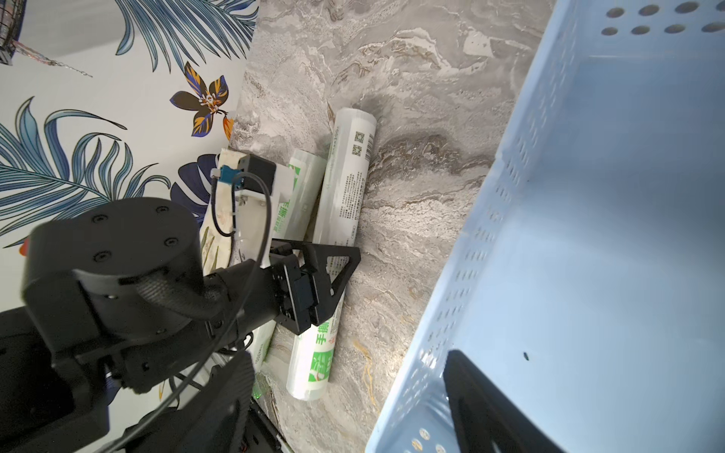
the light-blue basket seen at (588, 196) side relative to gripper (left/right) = right
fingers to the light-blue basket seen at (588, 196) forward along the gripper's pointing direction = 11 centimeters
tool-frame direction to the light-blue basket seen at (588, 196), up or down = up
